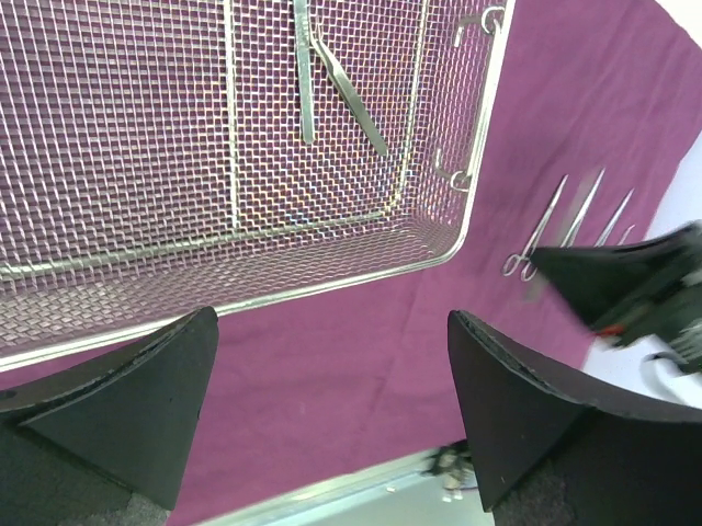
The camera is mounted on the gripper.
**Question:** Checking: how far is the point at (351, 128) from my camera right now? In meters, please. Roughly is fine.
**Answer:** Close to 0.33 m.

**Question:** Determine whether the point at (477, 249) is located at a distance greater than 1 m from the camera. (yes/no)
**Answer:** no

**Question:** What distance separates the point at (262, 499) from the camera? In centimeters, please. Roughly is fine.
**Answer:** Depth: 45 cm.

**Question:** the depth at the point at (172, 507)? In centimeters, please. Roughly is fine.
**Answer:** Estimated at 11 cm.

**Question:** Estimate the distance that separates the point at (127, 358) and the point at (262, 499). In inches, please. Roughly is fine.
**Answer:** They're about 17 in apart.

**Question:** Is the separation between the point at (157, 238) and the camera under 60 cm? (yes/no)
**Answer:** yes

